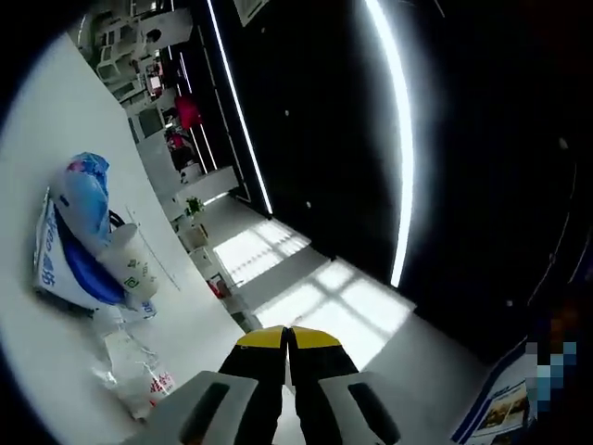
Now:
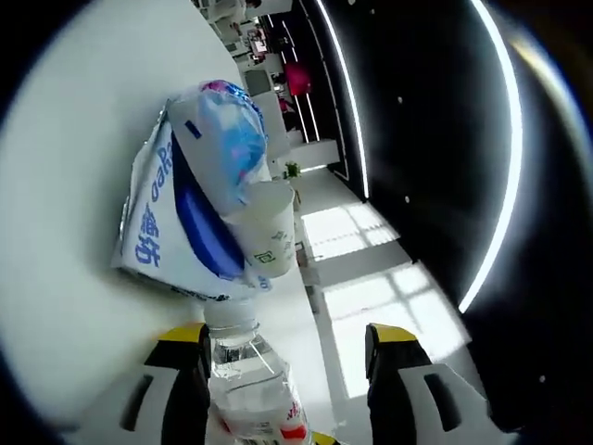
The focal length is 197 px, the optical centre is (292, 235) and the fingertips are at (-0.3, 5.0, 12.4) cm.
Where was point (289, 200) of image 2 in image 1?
[133, 235]
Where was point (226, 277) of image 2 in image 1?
[107, 301]
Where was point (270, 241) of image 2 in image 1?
[128, 269]
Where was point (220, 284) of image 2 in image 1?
[102, 305]
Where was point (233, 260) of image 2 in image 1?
[111, 290]
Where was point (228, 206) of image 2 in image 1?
[97, 249]
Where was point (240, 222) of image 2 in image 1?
[106, 259]
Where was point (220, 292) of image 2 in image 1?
[97, 307]
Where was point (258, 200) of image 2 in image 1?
[114, 240]
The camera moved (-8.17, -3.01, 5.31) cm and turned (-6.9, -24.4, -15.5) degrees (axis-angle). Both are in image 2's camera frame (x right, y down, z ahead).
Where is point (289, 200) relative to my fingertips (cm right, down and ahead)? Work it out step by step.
Same point in image 1: (133, 235)
Lens distortion: too large to triangulate
Estimated depth: about 16.6 cm
Right of the camera = (x - centre x) * depth / focal length = (289 - 292) * 16.6 / 197 = -0.3 cm
Down from the camera = (y - centre y) * depth / focal length = (200 - 235) * 16.6 / 197 = -2.9 cm
From the fingertips = (right, down, depth) - fingertips = (-0.3, -2.9, 16.6) - (-0.3, 5.0, 12.4) = (0.0, -7.9, 4.2) cm
Is that point where the fingertips would close? no
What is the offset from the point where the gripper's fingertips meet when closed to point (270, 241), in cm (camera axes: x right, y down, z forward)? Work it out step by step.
Same point in image 1: (128, 269)
Lens distortion: too large to triangulate
Estimated depth: about 17.3 cm
Right of the camera = (x - centre x) * depth / focal length = (270 - 292) * 17.3 / 197 = -1.9 cm
Down from the camera = (y - centre y) * depth / focal length = (241 - 235) * 17.3 / 197 = 0.5 cm
From the fingertips = (right, down, depth) - fingertips = (-1.9, 0.5, 17.3) - (-0.3, 5.0, 12.4) = (-1.6, -4.5, 4.9) cm
Is that point where the fingertips would close? no
